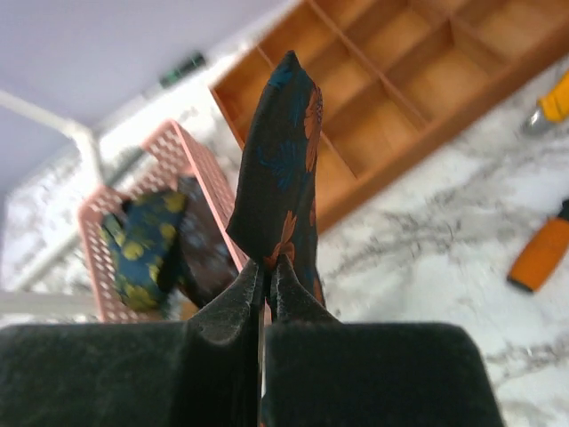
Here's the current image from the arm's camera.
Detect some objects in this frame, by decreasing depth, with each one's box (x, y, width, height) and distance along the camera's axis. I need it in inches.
pink plastic basket: [78, 121, 170, 202]; 19.4 in
wooden compartment box: [212, 0, 357, 231]; 14.7 in
yellow utility knife: [522, 72, 47, 64]; 12.0 in
orange black tool: [507, 199, 62, 93]; 10.9 in

